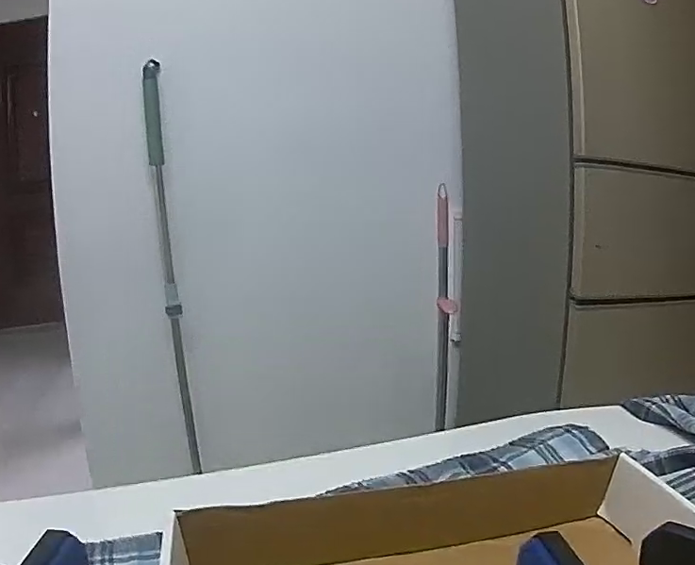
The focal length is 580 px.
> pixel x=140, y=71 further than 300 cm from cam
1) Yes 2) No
2)
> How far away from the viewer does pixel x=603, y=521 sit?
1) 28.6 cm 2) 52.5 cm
1)
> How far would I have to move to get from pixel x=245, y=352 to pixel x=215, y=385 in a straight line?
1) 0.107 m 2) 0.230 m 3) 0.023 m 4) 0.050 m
1)
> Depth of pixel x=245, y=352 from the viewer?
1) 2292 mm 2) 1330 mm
2)
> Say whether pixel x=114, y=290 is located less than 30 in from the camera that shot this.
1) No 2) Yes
1)
